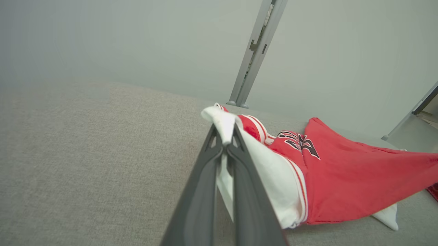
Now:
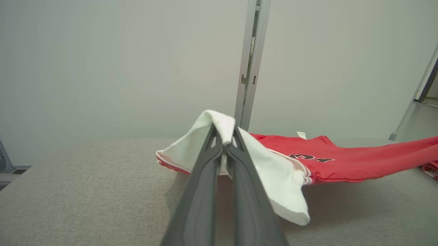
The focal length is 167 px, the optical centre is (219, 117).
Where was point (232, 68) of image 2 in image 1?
[243, 30]
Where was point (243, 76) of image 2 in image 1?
[253, 41]
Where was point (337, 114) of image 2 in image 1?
[337, 106]
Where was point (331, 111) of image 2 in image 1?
[333, 101]
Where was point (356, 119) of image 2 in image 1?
[354, 114]
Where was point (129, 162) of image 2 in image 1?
[111, 104]
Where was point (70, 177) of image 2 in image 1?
[41, 107]
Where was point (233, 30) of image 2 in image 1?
out of view
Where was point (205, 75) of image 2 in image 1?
[212, 31]
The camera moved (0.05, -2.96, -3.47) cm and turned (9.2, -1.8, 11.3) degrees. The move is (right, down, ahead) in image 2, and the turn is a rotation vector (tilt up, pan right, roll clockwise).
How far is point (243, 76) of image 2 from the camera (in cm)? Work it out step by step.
Match in image 1: (253, 41)
Lens distortion: small
Without the rotation = (253, 41) rotated by (-9.2, 1.8, -11.3) degrees = (244, 66)
Shift in y = 66 - 76 = -10 px
Pixels from centre = 66 - 117 = -51 px
Depth = (focal length * move down - pixels from centre * move ahead) / shift = (167 * (-2.96) - (-51) * (-3.47)) / (-10) = (-494.32 - 176.97) / (-10) = -671.29 / (-10) = 67.1 cm
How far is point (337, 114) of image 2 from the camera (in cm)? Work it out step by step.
Match in image 1: (337, 106)
Lens distortion: small
Without the rotation = (337, 106) rotated by (-9.2, 1.8, -11.3) degrees = (342, 109)
Shift in x = 342 - 337 = 5 px, too small to triangulate
Depth by eye ~ 83.9 cm
